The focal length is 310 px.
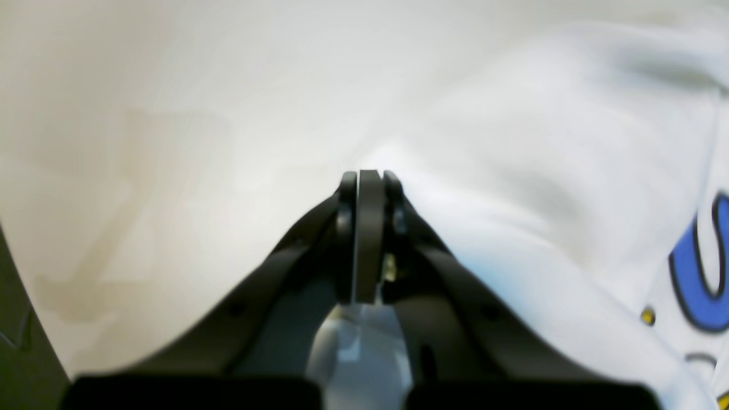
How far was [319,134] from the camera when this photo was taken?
0.139m

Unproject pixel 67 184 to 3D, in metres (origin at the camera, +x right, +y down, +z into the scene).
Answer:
(-0.127, -0.010, 0.128)

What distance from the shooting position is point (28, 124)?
5.10 inches

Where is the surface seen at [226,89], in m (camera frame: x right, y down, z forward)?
(-0.065, -0.053, 0.138)

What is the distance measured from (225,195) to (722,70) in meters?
0.248

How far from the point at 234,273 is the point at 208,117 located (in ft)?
0.227

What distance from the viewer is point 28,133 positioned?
129 mm

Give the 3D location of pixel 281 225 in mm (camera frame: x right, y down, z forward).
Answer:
(-38, 7, 132)

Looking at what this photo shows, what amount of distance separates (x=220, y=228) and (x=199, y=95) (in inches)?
2.38

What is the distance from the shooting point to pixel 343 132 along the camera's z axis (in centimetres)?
14.0

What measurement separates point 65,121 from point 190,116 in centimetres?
5.2

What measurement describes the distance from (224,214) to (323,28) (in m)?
0.097

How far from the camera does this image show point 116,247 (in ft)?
0.416

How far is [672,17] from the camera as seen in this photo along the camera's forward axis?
0.517ft

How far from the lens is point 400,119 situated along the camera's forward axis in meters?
0.145

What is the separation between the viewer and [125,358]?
12.2 cm

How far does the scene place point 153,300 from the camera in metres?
0.125

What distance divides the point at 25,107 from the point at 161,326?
112 millimetres
